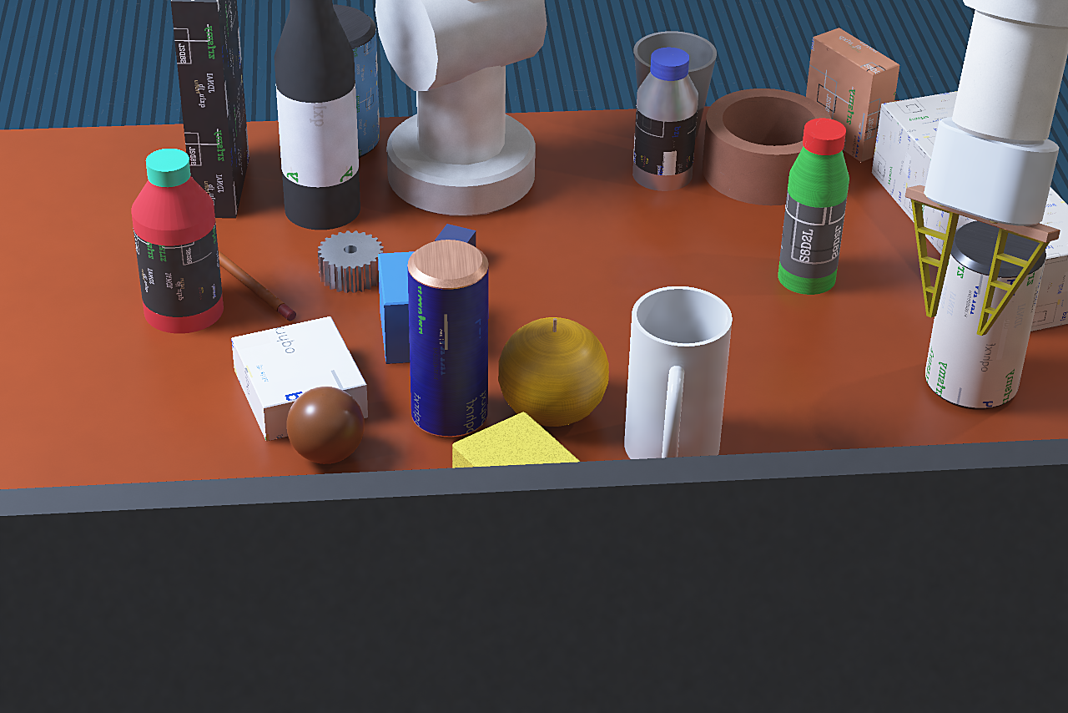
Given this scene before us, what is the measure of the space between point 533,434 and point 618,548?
0.29 meters

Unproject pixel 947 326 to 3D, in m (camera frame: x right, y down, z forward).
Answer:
(0.285, -0.020, 1.400)

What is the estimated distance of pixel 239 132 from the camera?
5.287 feet

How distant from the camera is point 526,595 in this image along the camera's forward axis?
3.525 feet

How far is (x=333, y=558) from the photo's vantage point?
3.428ft

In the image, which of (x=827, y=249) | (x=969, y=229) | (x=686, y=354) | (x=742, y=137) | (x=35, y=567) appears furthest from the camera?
(x=742, y=137)

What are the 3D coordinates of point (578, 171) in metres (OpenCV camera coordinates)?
(0.037, -0.151, 1.663)

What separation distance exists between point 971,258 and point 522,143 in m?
0.42

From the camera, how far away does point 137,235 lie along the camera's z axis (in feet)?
4.74

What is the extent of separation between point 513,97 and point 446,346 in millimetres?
2189

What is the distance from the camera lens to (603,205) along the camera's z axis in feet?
5.33

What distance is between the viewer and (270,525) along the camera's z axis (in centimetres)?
102.7

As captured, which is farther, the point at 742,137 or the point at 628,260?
the point at 742,137

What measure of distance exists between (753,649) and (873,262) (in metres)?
0.53

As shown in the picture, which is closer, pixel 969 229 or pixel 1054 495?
pixel 1054 495

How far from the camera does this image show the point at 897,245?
1.59 meters

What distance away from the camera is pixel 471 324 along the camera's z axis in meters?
1.34
